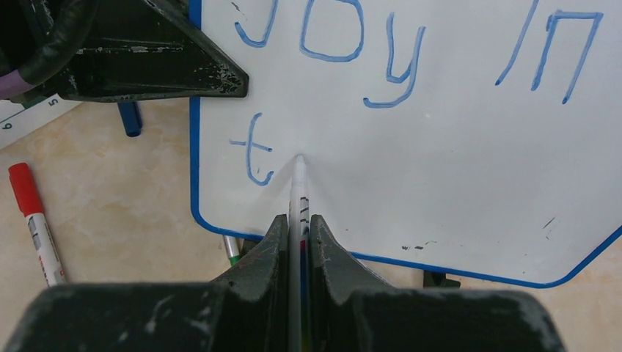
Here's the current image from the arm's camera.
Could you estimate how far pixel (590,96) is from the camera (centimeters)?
Its depth is about 16.9 centimeters.

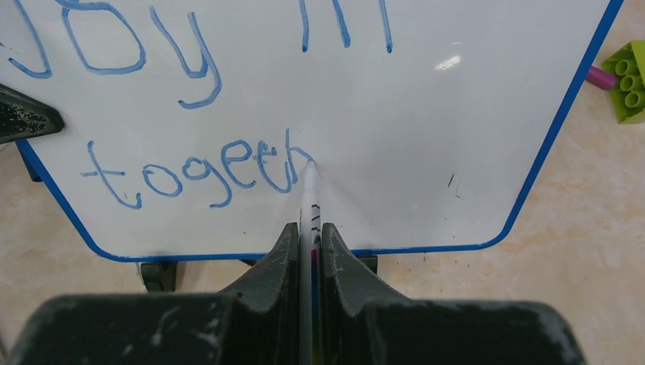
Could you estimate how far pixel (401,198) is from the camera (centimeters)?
Its depth is about 21.1 centimeters.

